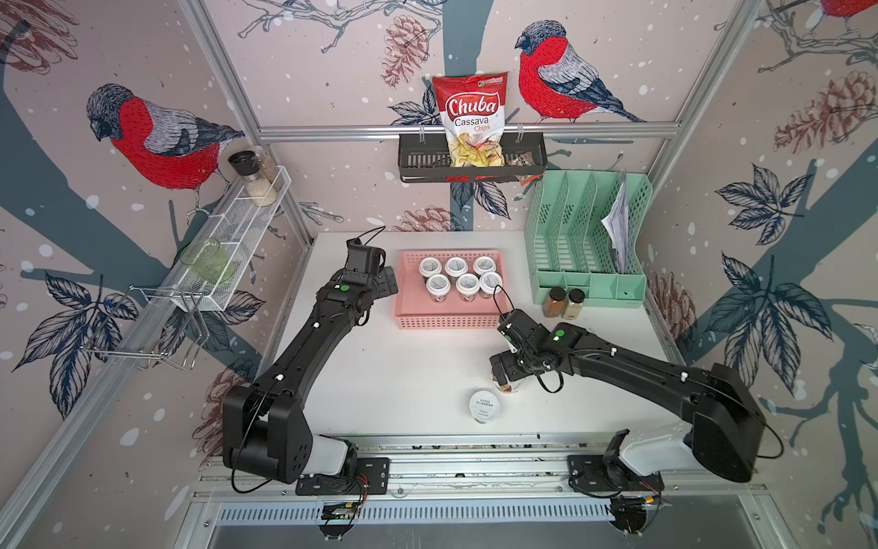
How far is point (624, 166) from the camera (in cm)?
109.2
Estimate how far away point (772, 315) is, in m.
0.709
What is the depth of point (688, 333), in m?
0.955
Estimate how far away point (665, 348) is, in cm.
97.1
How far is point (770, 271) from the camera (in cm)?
71.0
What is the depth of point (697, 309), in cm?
92.8
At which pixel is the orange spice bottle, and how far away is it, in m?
(555, 306), 0.959 m
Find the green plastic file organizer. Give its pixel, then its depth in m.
(569, 246), 1.198 m
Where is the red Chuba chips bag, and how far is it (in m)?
(475, 136), 0.859 m
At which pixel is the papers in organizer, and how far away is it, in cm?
(616, 220), 90.8 cm
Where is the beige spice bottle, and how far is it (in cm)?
(572, 308), 96.4 cm
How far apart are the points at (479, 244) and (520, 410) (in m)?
0.593
